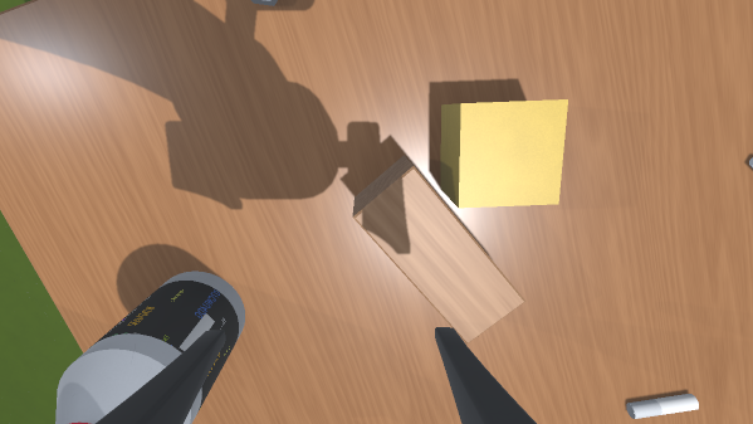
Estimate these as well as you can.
> Is the battery @ (663, 405) to the gripper's left or to its right? Tell me briefly.
From what I can see, right.
> Which way should you move, and how far in each direction, so you point directly at the bottle @ (146, 352) in centimeters? Answer in a sentence.
You'd go 8.3 centimeters left and 2.1 centimeters down.
> to point at the block @ (503, 152) how must the gripper move in left right and up down
(Unit: centimeters) Reply in plain English.
Needs 8.0 centimeters right and 6.3 centimeters up to point at the block @ (503, 152).
